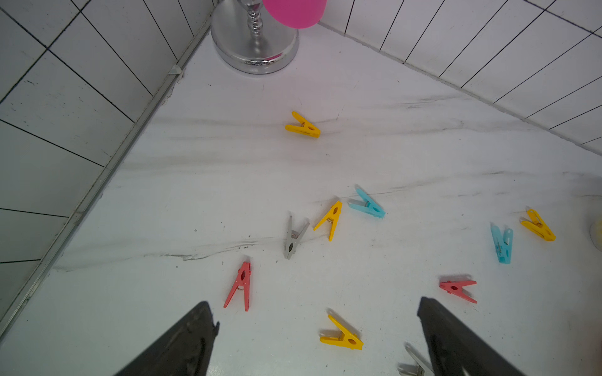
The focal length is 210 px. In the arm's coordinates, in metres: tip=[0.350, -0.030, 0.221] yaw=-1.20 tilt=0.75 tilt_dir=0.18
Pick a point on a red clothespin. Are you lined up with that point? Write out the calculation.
Red clothespin: at (243, 279)
Going straight down, the gripper lands at: (283, 268)
Gap right in the picture ~ -0.052 m
Gap up in the picture ~ -0.012 m
Picture right, in the arm's axes = (cos(yaw), sin(yaw)) = (cos(-1.20), sin(-1.20)) = (0.362, -0.932)
Picture up, in the arm's axes = (-sin(yaw), cos(yaw)) = (0.932, 0.362)
Move = gap right * picture right + gap up * picture up = -0.052 * (0.362, -0.932) + (-0.012) * (0.932, 0.362) = (-0.030, 0.044) m
Goal = tip + move = (0.350, -0.030) + (-0.030, 0.044) = (0.320, 0.014) m
Length of the move = sqrt((-0.030)**2 + 0.044**2) = 0.053 m
Lined up (within 0.02 m)? 0.053 >= 0.02, so no
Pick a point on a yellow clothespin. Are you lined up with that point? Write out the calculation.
Yellow clothespin: at (331, 217)
Going straight down, the gripper lands at: (283, 268)
Gap right in the picture ~ 0.068 m
Gap up in the picture ~ 0.066 m
Picture right, in the arm's axes = (cos(yaw), sin(yaw)) = (cos(-1.20), sin(-1.20)) = (0.362, -0.932)
Picture up, in the arm's axes = (-sin(yaw), cos(yaw)) = (0.932, 0.362)
Move = gap right * picture right + gap up * picture up = 0.068 * (0.362, -0.932) + 0.066 * (0.932, 0.362) = (0.086, -0.039) m
Goal = tip + move = (0.350, -0.030) + (0.086, -0.039) = (0.436, -0.069) m
Length of the move = sqrt(0.086**2 + (-0.039)**2) = 0.094 m
Lined up (within 0.02 m)? 0.094 >= 0.02, so no
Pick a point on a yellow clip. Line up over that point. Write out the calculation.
Yellow clip: at (308, 129)
Going straight down, the gripper lands at: (283, 268)
Gap right in the picture ~ 0.035 m
Gap up in the picture ~ 0.197 m
Picture right, in the arm's axes = (cos(yaw), sin(yaw)) = (cos(-1.20), sin(-1.20)) = (0.362, -0.932)
Picture up, in the arm's axes = (-sin(yaw), cos(yaw)) = (0.932, 0.362)
Move = gap right * picture right + gap up * picture up = 0.035 * (0.362, -0.932) + 0.197 * (0.932, 0.362) = (0.196, 0.039) m
Goal = tip + move = (0.350, -0.030) + (0.196, 0.039) = (0.546, 0.009) m
Length of the move = sqrt(0.196**2 + 0.039**2) = 0.200 m
Lined up already (within 0.02 m)? 0.200 >= 0.02, so no
